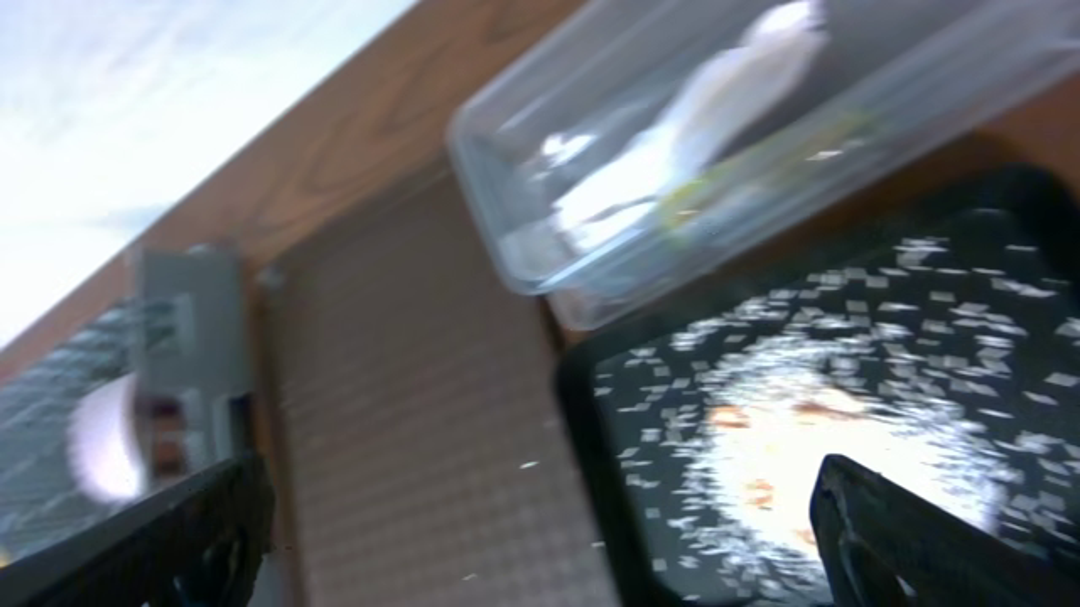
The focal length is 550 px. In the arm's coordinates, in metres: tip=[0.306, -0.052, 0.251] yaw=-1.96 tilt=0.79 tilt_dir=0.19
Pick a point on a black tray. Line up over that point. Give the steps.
Black tray: at (1009, 208)
Where the gripper would land: (749, 442)
Gap right in the picture ≈ 0.133 m
Gap up in the picture ≈ 0.117 m
Picture right, in the arm's axes = (cos(yaw), sin(yaw)) = (cos(-1.96), sin(-1.96)) = (-0.379, -0.925)
Picture up, in the arm's axes = (-sin(yaw), cos(yaw)) = (0.925, -0.379)
Move = gap right × picture right + gap up × picture up = 0.133 × (-0.379, -0.925) + 0.117 × (0.925, -0.379) = (0.058, -0.167) m
Goal = tip + move = (0.306, -0.052) + (0.058, -0.167) = (0.364, -0.219) m
Distance to move = √(0.058² + (-0.167)²) = 0.177 m
Lined up to begin with (within 0.02 m)? 0.177 ≥ 0.02, so no
